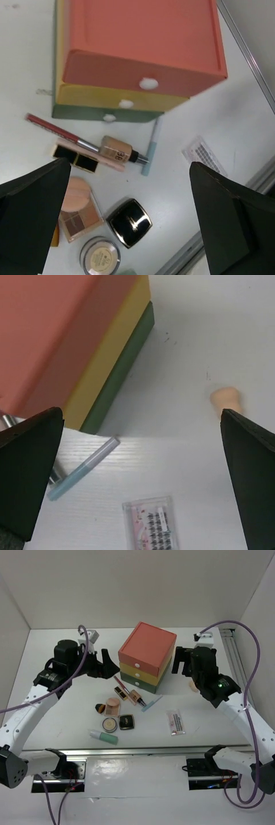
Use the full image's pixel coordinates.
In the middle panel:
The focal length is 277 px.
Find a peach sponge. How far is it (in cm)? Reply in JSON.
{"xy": [229, 399], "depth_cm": 37.4}
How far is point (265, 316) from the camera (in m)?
0.435
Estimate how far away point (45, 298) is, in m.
0.221
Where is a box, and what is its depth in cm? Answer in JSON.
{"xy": [74, 318], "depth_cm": 21.6}
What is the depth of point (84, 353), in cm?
25.8
